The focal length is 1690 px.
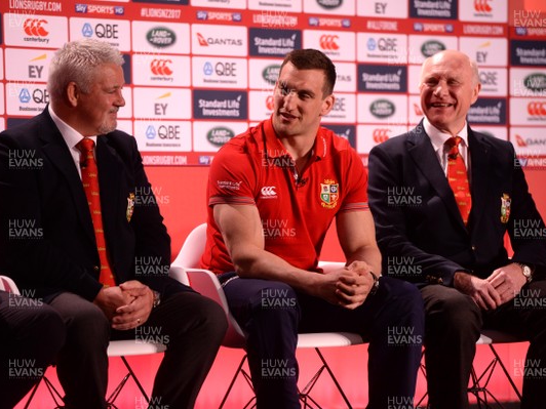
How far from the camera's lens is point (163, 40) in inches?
330

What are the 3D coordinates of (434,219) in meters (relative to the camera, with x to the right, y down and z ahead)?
(0.70, 0.07, 7.28)

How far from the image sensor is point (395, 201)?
7.34 meters

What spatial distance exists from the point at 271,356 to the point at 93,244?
0.80 metres

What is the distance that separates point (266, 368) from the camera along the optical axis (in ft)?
19.1

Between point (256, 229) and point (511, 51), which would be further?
point (511, 51)

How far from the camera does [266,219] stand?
677 centimetres

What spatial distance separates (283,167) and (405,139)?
0.93 m

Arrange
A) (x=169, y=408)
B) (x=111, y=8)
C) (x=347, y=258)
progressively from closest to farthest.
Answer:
(x=169, y=408) → (x=347, y=258) → (x=111, y=8)

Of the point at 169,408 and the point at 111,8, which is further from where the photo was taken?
the point at 111,8

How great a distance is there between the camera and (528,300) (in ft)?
23.2

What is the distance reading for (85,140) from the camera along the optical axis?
637 centimetres

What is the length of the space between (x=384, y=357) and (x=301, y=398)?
1.25m

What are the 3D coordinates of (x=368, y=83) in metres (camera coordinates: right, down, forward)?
(0.51, -0.65, 9.04)

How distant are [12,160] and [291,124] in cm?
142

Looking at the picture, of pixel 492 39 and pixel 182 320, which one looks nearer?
pixel 182 320

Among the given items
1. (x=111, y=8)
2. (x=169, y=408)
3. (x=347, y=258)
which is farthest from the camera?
(x=111, y=8)

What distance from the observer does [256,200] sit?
22.2 ft

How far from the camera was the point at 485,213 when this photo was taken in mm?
7422

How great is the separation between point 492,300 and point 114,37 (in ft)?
8.15

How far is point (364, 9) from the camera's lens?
8996 mm

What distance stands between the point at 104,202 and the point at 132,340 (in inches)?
20.7

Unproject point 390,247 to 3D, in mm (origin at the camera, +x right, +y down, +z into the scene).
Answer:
(503, 185, 7219)
